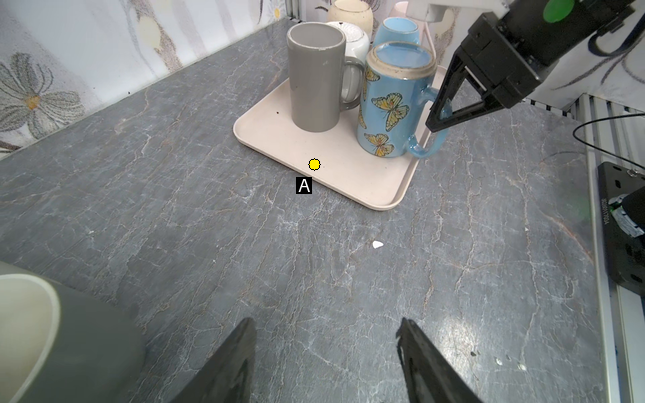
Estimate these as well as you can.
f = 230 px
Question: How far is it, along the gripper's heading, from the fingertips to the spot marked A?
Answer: Still 9.8 inches.

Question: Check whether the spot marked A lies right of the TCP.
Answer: no

